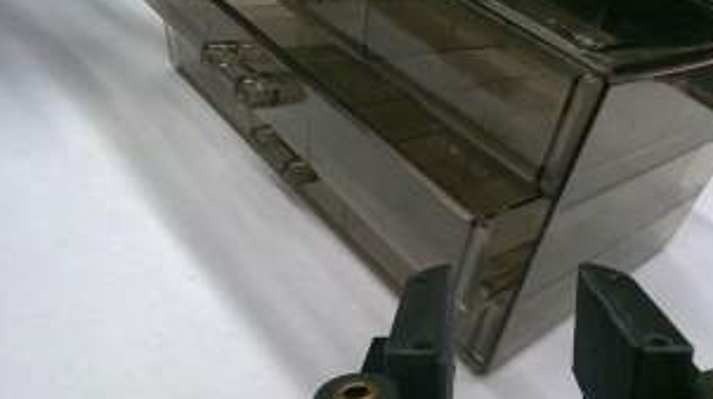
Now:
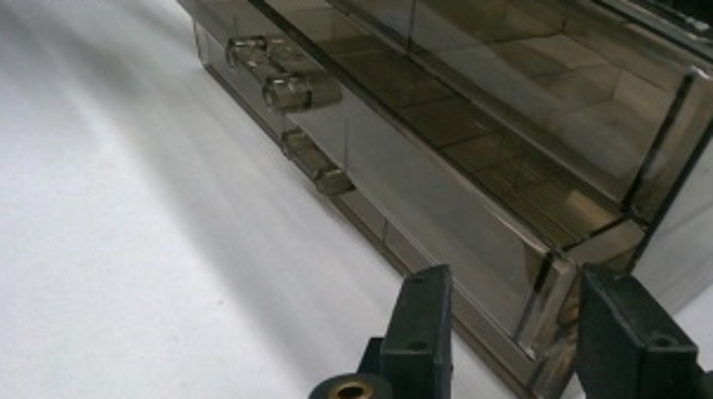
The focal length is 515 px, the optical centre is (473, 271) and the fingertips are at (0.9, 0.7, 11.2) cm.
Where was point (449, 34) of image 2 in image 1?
[402, 42]
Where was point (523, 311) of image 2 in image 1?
[455, 272]
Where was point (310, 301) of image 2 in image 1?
[275, 276]
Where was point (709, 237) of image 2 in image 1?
[622, 218]
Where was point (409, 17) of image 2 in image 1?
[364, 27]
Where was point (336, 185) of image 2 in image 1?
[300, 175]
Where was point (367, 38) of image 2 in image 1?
[329, 46]
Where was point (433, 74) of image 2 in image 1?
[386, 78]
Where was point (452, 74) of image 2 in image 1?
[403, 79]
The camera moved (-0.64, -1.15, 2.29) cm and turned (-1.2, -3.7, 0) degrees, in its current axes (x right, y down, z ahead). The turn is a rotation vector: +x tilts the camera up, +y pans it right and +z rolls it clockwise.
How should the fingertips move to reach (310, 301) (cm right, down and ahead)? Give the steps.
Same point in image 1: (275, 276)
Lens distortion: small
Without the rotation = (275, 276) rotated by (1.2, 3.7, 0) degrees = (312, 265)
Disparity in y = 265 - 301 = -36 px
Pixels from centre = 265 - 271 = -6 px
Depth = (focal length * move down - pixels from centre * move ahead) / disparity = (515 * (-1.15) - (-6) * 2.29) / (-36) = (-592.25 - (-13.74)) / (-36) = -578.51 / (-36) = 16.1 cm
Right of the camera = (x - centre x) * depth / focal length = (310 - 473) * 16.1 / 515 = -5.1 cm
Down from the camera = (y - centre y) * depth / focal length = (301 - 271) * 16.1 / 515 = 0.9 cm
Offset = (right, down, depth) - fingertips = (-5.1, 0.9, 16.1) - (0.9, 0.7, 11.2) = (-6.0, 0.2, 4.9) cm
Between the fingers? no
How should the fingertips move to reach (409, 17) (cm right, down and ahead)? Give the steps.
Same point in image 1: (364, 27)
Lens distortion: small
Without the rotation = (364, 27) rotated by (1.2, 3.7, 0) degrees = (397, 17)
Disparity in x = 397 - 409 = -12 px
Pixels from centre = 397 - 473 = -76 px
Depth = (focal length * move right - pixels from centre * move ahead) / disparity = (515 * (-0.64) - (-76) * 2.29) / (-12) = (-329.6 - (-174.04)) / (-12) = -155.56 / (-12) = 13.0 cm
Right of the camera = (x - centre x) * depth / focal length = (409 - 473) * 13.0 / 515 = -1.6 cm
Down from the camera = (y - centre y) * depth / focal length = (17 - 271) * 13.0 / 515 = -6.4 cm
Offset = (right, down, depth) - fingertips = (-1.6, -6.4, 13.0) - (0.9, 0.7, 11.2) = (-2.5, -7.1, 1.8) cm
Between the fingers? no
